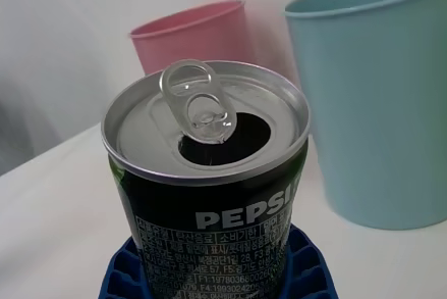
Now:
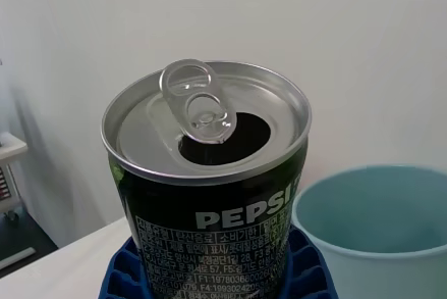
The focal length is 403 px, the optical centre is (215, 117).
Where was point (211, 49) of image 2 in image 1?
out of view
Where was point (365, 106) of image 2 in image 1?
out of view
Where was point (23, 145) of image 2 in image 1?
out of view
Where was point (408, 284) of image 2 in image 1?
[400, 37]
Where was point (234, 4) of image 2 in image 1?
out of view
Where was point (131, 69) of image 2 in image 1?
out of view
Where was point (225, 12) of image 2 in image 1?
out of view
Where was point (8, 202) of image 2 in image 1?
out of view
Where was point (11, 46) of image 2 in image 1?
out of view
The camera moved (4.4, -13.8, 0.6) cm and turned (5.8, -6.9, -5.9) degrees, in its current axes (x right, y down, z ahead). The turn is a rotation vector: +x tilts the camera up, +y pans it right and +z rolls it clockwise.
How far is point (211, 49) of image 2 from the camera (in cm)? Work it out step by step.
Same point in image 1: out of view, so can't triangulate
Estimated depth ≈ 62.6 cm
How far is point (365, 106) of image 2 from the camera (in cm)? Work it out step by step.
Same point in image 1: out of view, so can't triangulate
Estimated depth ≈ 44.4 cm
